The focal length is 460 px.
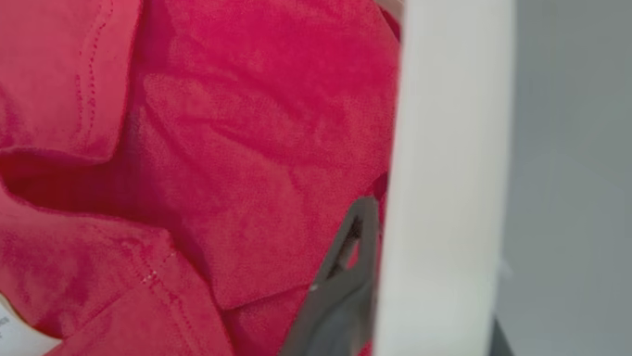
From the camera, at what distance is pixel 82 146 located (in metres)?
0.163

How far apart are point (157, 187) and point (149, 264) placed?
0.026 meters

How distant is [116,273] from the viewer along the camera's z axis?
0.531 feet

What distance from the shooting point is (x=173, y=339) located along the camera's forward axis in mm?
159

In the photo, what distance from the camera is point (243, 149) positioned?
0.159 metres

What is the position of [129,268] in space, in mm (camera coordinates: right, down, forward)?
(-60, 30, 160)

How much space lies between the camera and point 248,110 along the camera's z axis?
15.9 cm

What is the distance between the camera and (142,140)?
16.7 cm

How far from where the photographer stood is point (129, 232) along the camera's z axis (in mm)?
158

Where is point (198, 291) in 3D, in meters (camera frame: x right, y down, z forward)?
(-0.037, 0.037, 0.157)

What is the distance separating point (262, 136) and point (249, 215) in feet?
0.088

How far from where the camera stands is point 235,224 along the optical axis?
6.28 inches

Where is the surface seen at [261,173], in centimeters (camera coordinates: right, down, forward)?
(-1.8, -0.1, 15.7)

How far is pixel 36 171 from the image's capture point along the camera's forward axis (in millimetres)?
168
